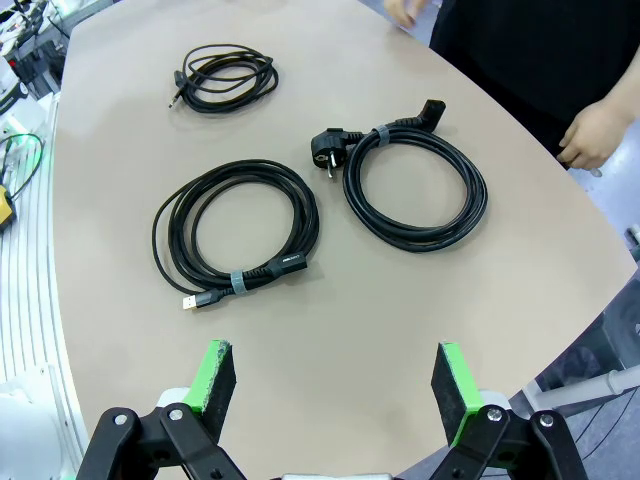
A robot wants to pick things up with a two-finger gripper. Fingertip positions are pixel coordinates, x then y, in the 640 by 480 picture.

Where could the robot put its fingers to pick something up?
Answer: [[227, 255], [237, 315]]

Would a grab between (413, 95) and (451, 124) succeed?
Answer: No

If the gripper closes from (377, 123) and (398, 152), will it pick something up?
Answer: Yes

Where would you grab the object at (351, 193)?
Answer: [[301, 160], [371, 173]]

